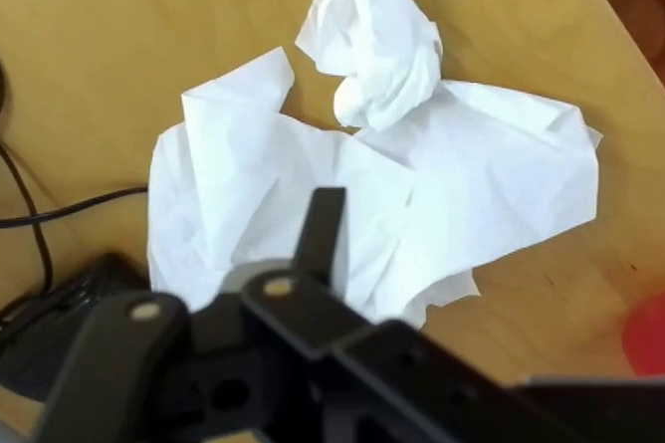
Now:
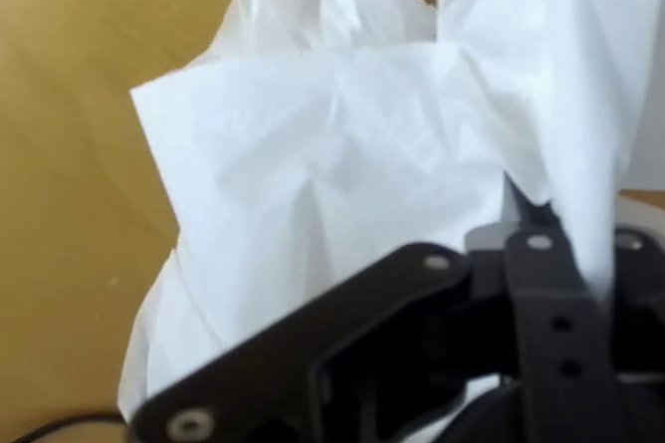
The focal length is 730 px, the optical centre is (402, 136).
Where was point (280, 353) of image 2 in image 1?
on the gripper
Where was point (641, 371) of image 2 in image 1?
on the gripper
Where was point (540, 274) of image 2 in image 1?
on the gripper
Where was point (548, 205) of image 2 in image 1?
moved
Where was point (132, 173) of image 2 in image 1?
[231, 59]
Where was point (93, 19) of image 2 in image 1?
out of view
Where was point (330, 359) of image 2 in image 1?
on the gripper
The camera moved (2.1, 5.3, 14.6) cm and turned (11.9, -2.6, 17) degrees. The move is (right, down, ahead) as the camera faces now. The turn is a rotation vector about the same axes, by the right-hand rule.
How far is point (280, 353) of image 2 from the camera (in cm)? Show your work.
Match in image 1: it moves with the camera, so can't triangulate
Estimated depth ≈ 9.8 cm
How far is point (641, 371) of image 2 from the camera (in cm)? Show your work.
Match in image 1: it moves with the camera, so can't triangulate
Estimated depth ≈ 10.6 cm
